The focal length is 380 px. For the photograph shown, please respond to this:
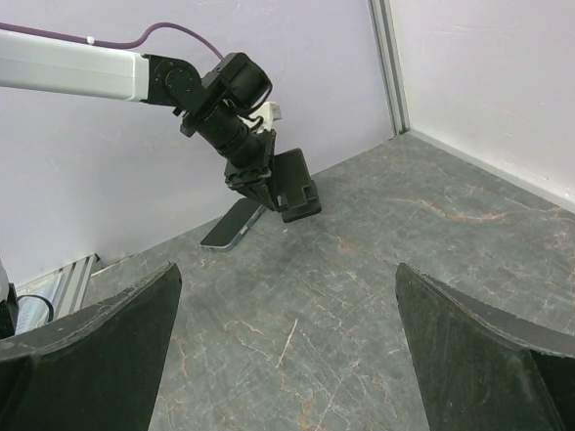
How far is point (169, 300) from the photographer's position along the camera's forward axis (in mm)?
136

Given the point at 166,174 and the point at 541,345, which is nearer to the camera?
the point at 541,345

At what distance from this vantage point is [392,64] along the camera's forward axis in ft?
2.564

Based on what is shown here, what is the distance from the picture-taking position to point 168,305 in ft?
0.443

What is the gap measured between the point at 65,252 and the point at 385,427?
0.726m

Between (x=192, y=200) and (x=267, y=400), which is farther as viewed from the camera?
(x=192, y=200)

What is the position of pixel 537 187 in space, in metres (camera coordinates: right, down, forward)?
(0.355, -0.040, 0.533)

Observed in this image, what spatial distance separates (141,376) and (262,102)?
1.664ft

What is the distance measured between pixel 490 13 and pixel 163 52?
52.5cm

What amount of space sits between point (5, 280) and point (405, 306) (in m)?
0.529

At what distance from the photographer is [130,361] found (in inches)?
4.07

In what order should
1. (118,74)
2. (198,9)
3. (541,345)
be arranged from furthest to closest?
(198,9) → (118,74) → (541,345)

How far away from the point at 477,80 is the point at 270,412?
21.83 inches

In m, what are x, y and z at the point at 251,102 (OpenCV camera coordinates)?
(-0.049, -0.157, 0.532)

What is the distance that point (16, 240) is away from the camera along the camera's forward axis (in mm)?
758

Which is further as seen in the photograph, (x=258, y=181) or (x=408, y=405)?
(x=258, y=181)

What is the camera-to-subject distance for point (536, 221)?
0.477 metres

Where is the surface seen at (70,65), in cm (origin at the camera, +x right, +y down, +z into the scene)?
(-23.2, -16.0, 41.1)

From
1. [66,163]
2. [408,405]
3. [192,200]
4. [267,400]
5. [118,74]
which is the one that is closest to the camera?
[408,405]

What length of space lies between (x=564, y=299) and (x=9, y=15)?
0.849 meters

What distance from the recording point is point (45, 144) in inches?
27.41

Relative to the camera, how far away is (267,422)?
37.6 centimetres

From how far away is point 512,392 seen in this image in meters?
0.071
